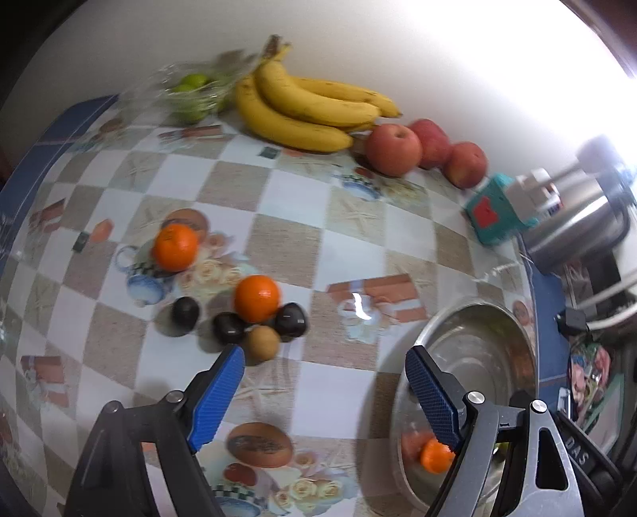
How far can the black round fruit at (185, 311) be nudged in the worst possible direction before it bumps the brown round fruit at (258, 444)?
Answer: ~3.2 in
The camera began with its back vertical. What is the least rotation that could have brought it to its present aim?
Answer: ~62 degrees
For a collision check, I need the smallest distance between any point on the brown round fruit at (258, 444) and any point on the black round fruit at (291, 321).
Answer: ~2.8 in
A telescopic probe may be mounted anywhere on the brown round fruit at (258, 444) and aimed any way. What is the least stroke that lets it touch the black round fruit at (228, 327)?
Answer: ~2.5 in
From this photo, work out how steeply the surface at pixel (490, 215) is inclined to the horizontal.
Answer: ~88 degrees
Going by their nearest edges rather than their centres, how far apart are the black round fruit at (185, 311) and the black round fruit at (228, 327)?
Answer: ~0.5 in
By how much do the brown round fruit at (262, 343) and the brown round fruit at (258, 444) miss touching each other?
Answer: ~2.0 in
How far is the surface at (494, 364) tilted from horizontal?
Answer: ~6 degrees
